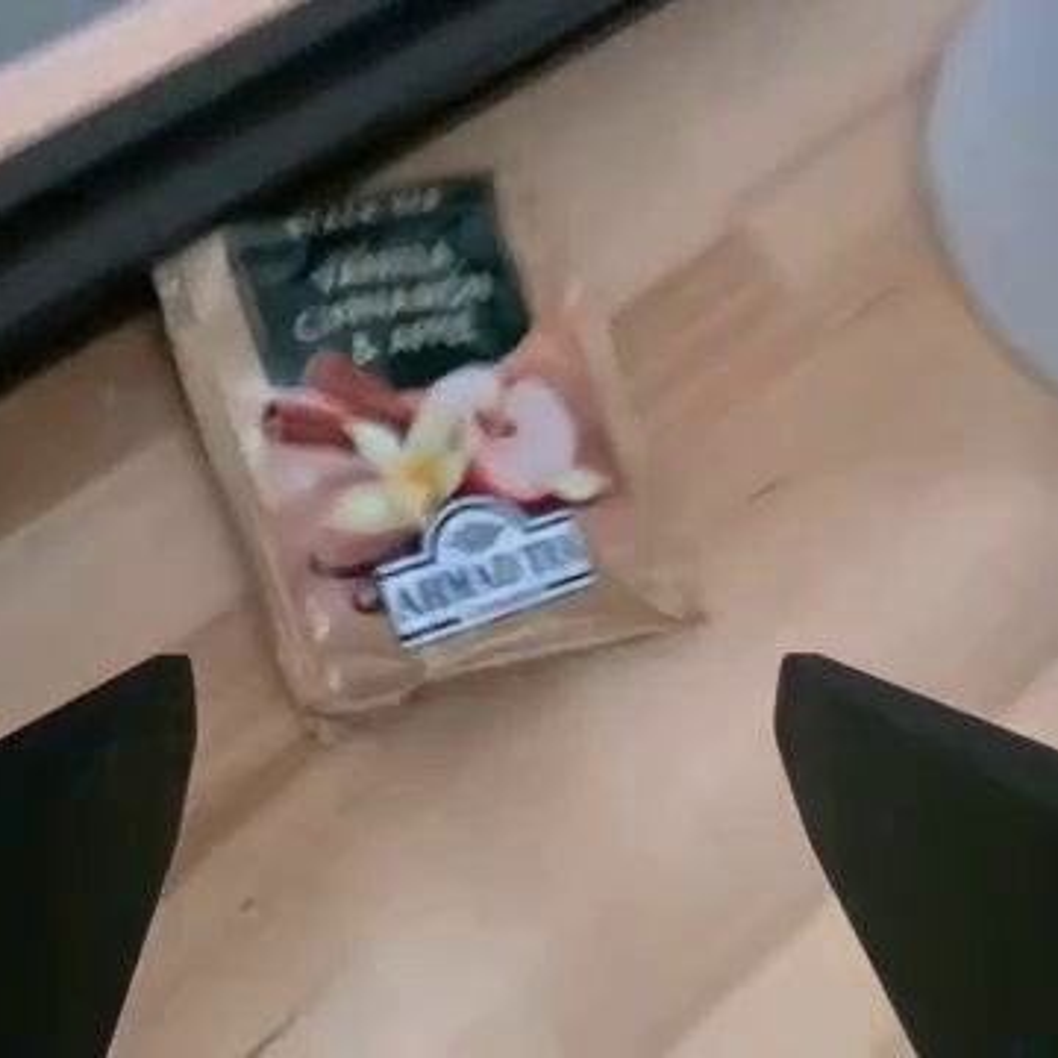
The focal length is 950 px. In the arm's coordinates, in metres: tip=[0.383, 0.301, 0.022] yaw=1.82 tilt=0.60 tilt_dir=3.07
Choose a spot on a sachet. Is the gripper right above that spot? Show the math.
Sachet: at (427, 442)
Going straight down, the gripper lands at: (441, 711)
Offset right in the image ≈ -0.003 m
Offset up in the image ≈ 0.038 m
Image right, in the arm's axes = (cos(yaw), sin(yaw)) = (cos(1.82), sin(1.82)) = (-0.247, 0.969)
Image up, in the arm's axes = (-sin(yaw), cos(yaw)) = (-0.969, -0.247)
Move = offset right × image right + offset up × image up = -0.003 × (-0.247, 0.969) + 0.038 × (-0.969, -0.247) = (-0.036, -0.012) m
Goal = tip + move = (0.383, 0.301) + (-0.036, -0.012) = (0.347, 0.289) m
Distance to move = √((-0.036)² + (-0.012)²) = 0.038 m
Lined up (within 0.02 m)? 0.038 ≥ 0.02, so no
